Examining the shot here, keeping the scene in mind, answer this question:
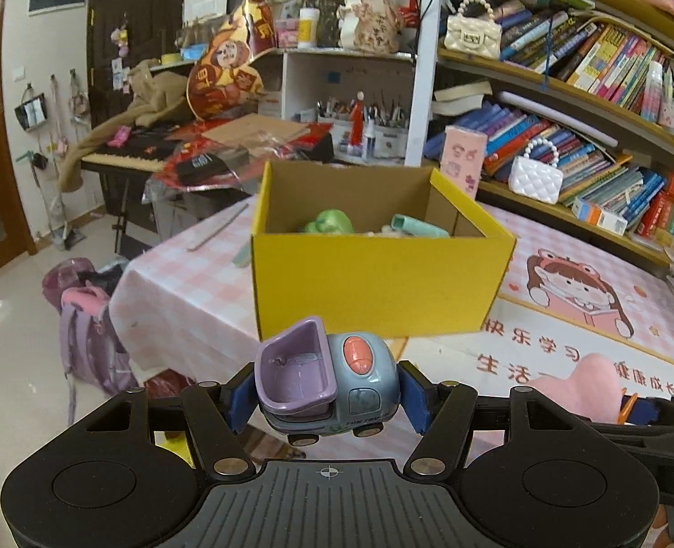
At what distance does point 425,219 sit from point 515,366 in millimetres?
262

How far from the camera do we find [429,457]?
0.06m

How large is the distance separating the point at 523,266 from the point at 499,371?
0.25 metres

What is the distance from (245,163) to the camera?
0.67m

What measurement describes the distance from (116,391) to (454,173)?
3.956 ft

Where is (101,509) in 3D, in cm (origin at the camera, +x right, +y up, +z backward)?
(-4.2, -4.1, -3.7)

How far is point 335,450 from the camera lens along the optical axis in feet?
1.09

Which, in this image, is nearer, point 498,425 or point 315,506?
point 315,506

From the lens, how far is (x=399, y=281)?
29.2cm

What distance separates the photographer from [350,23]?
598 millimetres

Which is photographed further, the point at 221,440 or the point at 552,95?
the point at 552,95

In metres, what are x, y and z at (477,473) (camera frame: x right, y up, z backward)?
(0.028, -0.039, -0.054)

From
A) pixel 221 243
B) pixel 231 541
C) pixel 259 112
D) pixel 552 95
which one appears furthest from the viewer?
pixel 259 112

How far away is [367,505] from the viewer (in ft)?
0.16

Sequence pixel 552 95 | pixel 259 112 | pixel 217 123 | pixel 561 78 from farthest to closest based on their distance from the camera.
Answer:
pixel 259 112, pixel 217 123, pixel 552 95, pixel 561 78

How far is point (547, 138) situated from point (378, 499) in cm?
85.0

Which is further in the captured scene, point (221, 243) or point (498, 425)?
point (221, 243)

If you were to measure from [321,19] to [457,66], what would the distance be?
1.292 ft

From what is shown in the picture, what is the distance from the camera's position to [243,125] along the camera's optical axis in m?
0.83

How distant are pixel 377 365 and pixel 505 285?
0.39 m

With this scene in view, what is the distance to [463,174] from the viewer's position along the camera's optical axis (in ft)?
1.99

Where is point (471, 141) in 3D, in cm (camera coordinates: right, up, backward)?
(25.6, 25.4, -57.0)

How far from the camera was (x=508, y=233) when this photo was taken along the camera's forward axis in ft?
0.97
